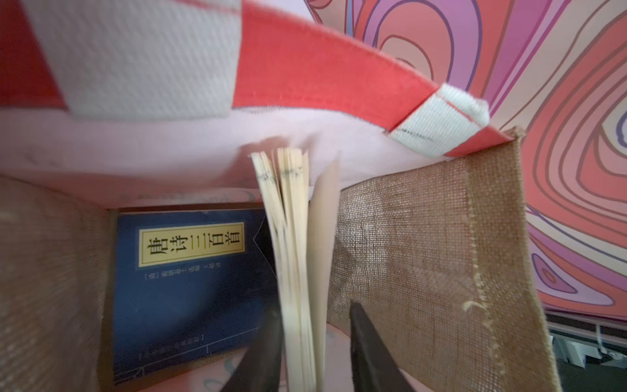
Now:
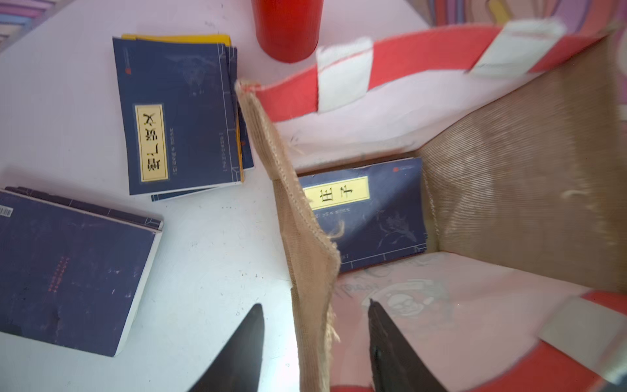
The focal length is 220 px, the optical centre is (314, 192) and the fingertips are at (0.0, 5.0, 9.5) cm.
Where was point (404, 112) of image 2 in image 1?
[303, 158]
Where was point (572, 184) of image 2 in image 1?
[469, 291]
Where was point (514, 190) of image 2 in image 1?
[409, 276]
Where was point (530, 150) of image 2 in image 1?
[430, 238]
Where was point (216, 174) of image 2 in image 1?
out of view
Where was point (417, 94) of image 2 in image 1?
[322, 140]
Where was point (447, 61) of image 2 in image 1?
[368, 107]
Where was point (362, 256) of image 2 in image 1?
[221, 336]
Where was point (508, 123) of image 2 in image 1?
[411, 202]
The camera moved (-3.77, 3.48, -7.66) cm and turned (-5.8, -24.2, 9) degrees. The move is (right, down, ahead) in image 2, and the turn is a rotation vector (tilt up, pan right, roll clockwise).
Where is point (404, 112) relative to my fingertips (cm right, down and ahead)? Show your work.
Same point in image 1: (303, 158)
Lens distortion: small, but non-square pixels can throw off triangulation
Depth ≈ 20.1 cm
Right of the camera ≈ 8.2 cm
Down from the camera ≈ -6.9 cm
Offset = (right, down, depth) - fingertips = (8.2, -6.9, 20.1) - (0.0, 5.0, 9.5) = (8.2, -11.9, 10.6) cm
Is that point where the fingertips would close? no
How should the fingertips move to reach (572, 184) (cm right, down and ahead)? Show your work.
Same point in image 1: (469, 291)
Lens distortion: small
Without the rotation = (469, 291) rotated by (5.8, 24.2, -9) degrees = (694, 267)
Disparity in x = 694 - 572 = 122 px
Pixels from centre = 694 - 314 = 380 px
Depth = (focal length · move right - pixels from centre · move ahead) / disparity = (220 · (-3.77) - 380 · (-7.66)) / 122 = (-829.4 - (-2910.8)) / 122 = 2081.4 / 122 = 17.1 cm
Right of the camera = (x - centre x) · depth / focal length = (572 - 314) · 17.1 / 220 = 20.1 cm
Down from the camera = (y - centre y) · depth / focal length = (184 - 192) · 17.1 / 220 = -0.6 cm
Offset = (right, down, depth) - fingertips = (20.1, -0.6, 17.1) - (0.0, 5.0, 9.5) = (20.1, -5.6, 7.6) cm
Is that point where the fingertips would close? no
